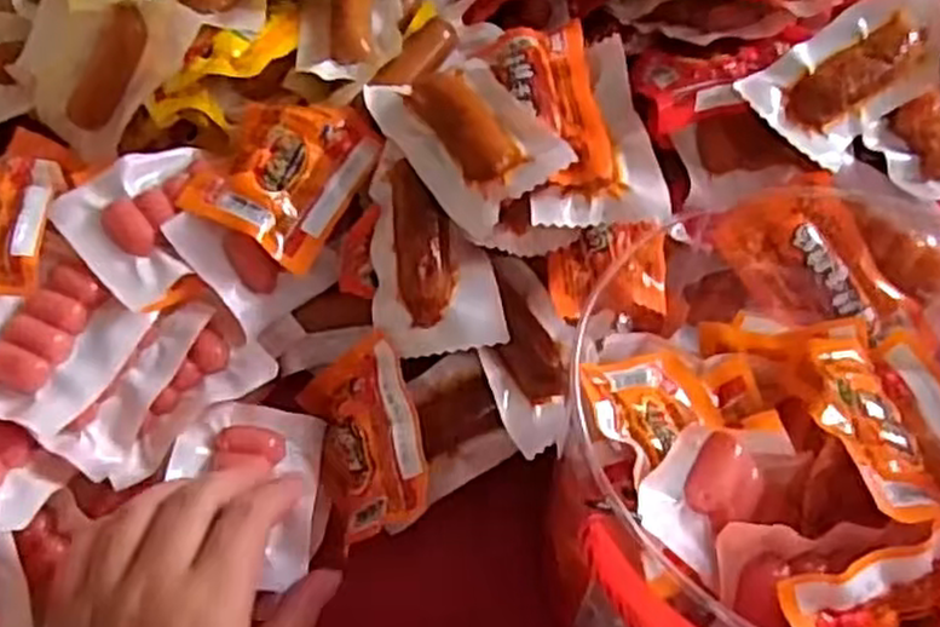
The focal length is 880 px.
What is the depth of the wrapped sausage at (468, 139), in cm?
40.9
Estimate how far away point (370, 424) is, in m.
0.403
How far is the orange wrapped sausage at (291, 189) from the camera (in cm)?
42.8
